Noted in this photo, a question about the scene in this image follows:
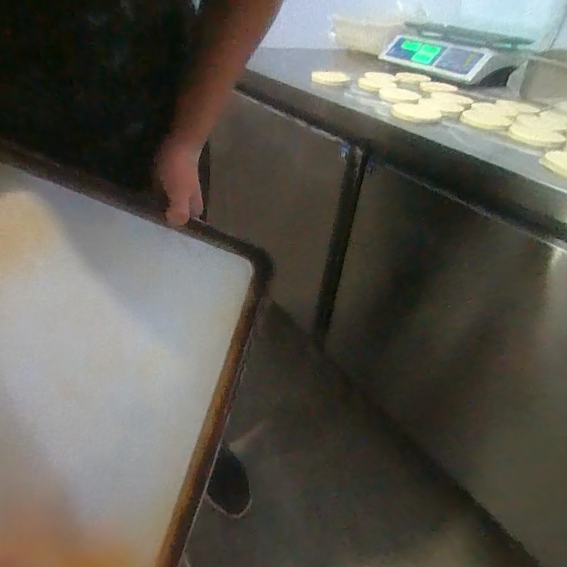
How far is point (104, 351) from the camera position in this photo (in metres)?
0.489

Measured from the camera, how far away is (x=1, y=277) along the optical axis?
433 mm

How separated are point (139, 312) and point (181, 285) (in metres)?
0.067

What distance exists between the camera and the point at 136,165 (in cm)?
45.6

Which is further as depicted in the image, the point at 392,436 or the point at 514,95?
the point at 514,95

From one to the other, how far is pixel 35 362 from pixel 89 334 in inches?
2.56

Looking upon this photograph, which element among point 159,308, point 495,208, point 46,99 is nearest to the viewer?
point 46,99

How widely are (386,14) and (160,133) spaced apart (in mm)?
1397

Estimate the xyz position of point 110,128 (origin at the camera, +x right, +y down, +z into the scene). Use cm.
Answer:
(-20.2, -18.0, 43.9)

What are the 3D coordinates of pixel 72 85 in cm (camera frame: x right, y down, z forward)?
(-23.0, -21.6, 41.1)

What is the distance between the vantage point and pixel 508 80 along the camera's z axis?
117.5cm

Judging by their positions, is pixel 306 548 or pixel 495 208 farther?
pixel 306 548

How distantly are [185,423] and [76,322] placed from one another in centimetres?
19.6

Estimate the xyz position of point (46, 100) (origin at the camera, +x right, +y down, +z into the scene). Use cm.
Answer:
(-25.3, -19.5, 40.3)

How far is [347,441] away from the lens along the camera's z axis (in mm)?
1010

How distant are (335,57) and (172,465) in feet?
5.231

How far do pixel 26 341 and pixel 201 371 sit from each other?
8.40 inches

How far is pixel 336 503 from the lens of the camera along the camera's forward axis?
3.067ft

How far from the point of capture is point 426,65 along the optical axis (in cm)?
116.8

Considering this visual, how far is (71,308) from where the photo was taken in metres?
0.473

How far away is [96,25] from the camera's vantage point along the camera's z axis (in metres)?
0.406

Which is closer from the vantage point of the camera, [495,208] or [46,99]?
[46,99]

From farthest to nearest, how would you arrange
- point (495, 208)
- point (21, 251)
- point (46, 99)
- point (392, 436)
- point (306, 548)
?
point (392, 436), point (306, 548), point (495, 208), point (21, 251), point (46, 99)
